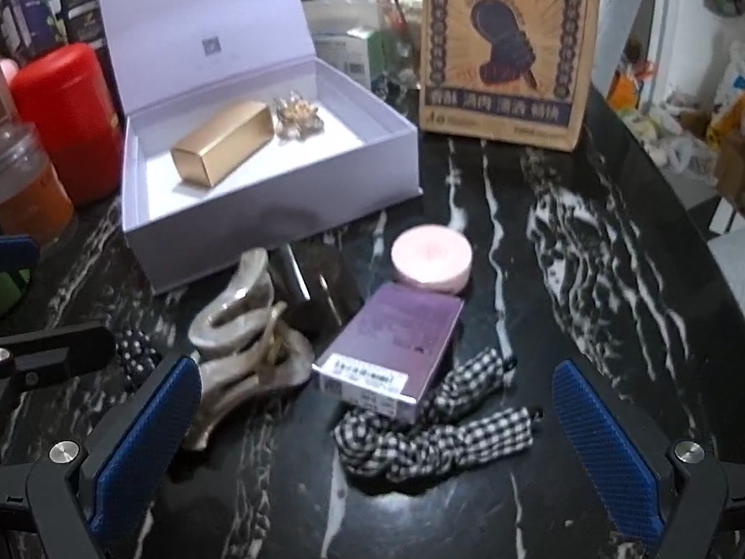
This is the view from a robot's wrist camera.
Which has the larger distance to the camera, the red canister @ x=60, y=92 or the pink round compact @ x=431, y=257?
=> red canister
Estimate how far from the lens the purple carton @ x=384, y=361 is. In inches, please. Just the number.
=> 7.8
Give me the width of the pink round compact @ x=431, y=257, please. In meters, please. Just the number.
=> 0.050
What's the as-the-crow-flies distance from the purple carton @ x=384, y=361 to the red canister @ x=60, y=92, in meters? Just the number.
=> 0.364
